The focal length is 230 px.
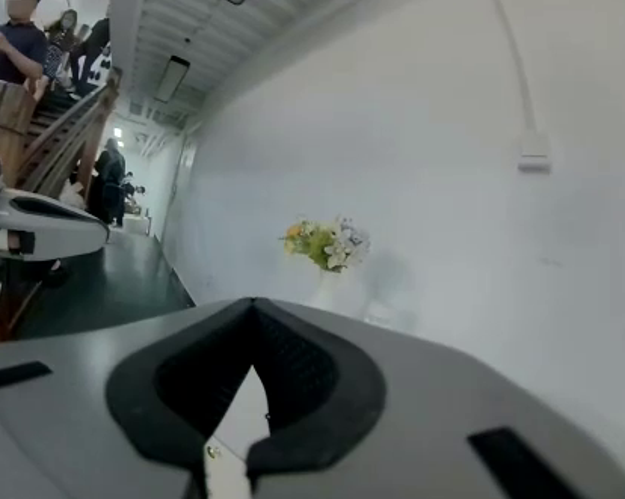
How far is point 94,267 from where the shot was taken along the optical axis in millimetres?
1926

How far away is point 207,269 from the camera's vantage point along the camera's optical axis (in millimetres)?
1825

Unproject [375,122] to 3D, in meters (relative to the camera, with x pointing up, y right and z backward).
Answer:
(0.483, 0.269, -0.819)

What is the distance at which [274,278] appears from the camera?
119.9cm

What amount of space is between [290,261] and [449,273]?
0.679 m

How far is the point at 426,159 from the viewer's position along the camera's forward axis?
69.5 cm

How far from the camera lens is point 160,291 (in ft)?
6.819

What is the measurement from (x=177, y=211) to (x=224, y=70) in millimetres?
2082

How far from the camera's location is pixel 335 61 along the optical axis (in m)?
0.949

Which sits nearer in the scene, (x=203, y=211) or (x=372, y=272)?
(x=372, y=272)

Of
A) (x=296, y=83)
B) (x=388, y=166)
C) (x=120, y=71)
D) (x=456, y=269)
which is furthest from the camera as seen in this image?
(x=120, y=71)

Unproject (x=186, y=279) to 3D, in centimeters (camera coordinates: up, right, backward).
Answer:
(-37.1, -129.2, -220.1)

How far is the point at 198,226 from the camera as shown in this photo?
6.965 ft

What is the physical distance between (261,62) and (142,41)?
141.9 centimetres

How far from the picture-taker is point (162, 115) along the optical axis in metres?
3.247

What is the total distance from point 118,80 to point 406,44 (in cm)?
299.5

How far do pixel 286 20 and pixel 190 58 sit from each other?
126.8 cm

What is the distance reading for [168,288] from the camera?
2188mm

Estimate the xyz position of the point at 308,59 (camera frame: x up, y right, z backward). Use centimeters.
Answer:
(114.1, 3.4, -109.5)

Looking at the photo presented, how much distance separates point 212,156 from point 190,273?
4.153 ft

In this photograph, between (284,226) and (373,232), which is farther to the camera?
(284,226)

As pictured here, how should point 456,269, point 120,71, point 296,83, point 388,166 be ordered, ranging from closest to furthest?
point 456,269 < point 388,166 < point 296,83 < point 120,71

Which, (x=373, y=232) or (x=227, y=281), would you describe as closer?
(x=373, y=232)
